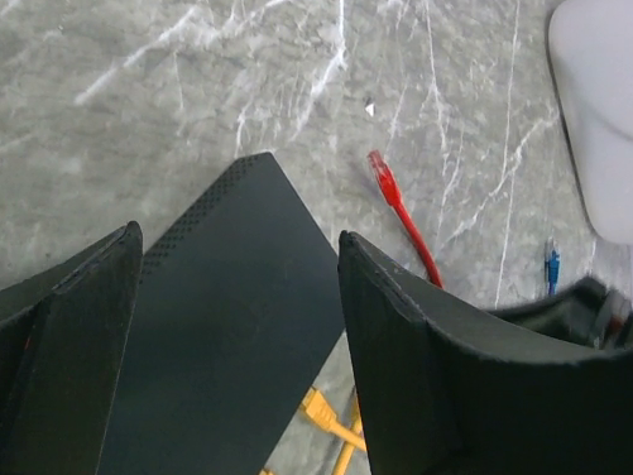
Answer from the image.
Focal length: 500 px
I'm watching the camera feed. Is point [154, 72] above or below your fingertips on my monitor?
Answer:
Above
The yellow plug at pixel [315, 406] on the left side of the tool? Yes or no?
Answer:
No
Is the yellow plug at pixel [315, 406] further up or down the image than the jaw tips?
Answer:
Down
